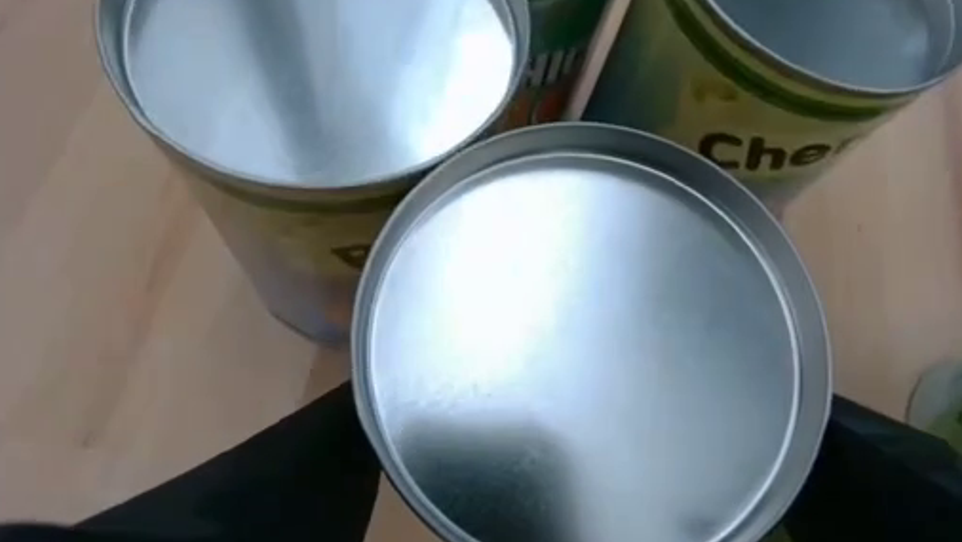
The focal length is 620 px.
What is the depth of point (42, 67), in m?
0.19
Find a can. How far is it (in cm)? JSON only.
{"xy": [592, 356], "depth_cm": 8.6}
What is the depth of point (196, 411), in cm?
16.7
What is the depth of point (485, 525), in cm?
7.7
